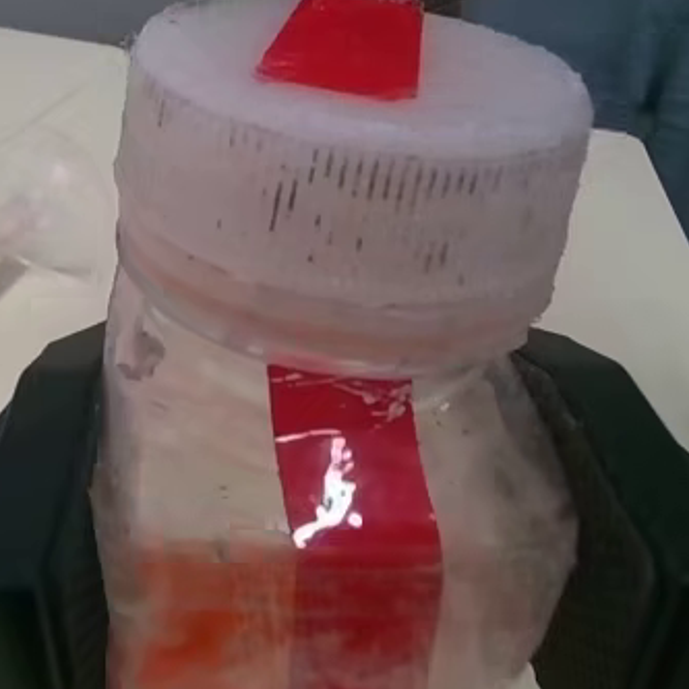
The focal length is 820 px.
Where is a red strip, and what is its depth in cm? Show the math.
Location: (361, 514)
Edges: (298, 565), (441, 559)
Size in pixels = √((441 − 298)² + (565 − 559)²) = 143 px
Physical size ≈ 1.1 cm
Depth = focal length × physical size ÷ size in pixels = 820 × 1.1 ÷ 143 = 6.3 cm
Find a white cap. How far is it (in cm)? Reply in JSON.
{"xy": [406, 222], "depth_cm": 5.8}
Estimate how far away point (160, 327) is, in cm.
6.9
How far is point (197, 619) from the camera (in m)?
0.064
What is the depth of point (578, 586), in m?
0.066
